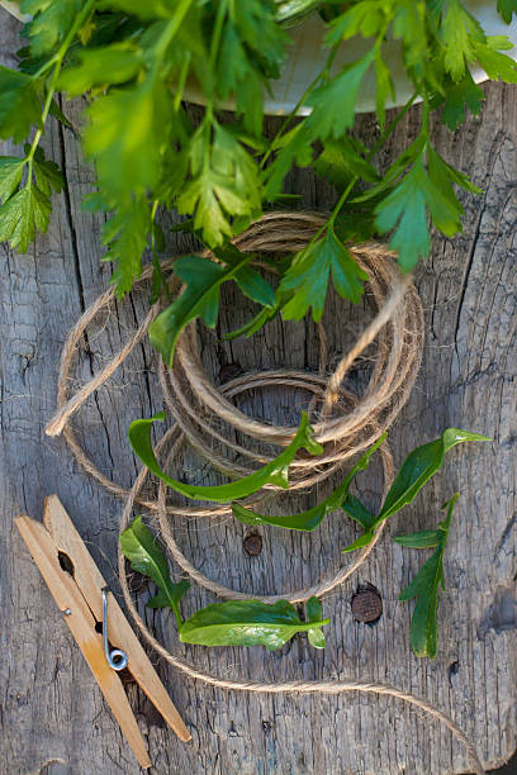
The longest measurement of the small green leaf fragment at pixel (235, 488) is around 45 millimetres.
The overall length of the wooden clothespin works out to 76 millimetres.
The estimated width of the wooden clothespin is 14 millimetres.
Looking through the camera, the small green leaf fragment at pixel (235, 488) is about 290 millimetres away.
